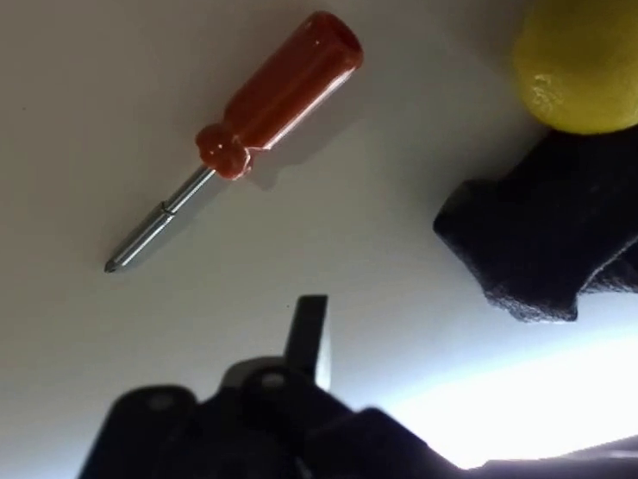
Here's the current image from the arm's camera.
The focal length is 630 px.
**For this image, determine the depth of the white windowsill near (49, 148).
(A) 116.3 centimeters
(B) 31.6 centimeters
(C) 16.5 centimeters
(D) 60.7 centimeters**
(B)

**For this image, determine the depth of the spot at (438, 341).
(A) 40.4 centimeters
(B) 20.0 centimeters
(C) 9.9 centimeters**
(A)

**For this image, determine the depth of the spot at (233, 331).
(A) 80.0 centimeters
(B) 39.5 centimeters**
(B)

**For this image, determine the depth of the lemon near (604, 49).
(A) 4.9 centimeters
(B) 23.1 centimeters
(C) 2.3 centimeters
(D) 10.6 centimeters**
(B)

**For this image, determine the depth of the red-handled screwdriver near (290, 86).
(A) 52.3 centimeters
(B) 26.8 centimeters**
(B)

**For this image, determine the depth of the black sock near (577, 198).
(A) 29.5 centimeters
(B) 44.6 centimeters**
(A)

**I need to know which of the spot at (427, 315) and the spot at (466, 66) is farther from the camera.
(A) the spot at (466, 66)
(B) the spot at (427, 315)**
(B)

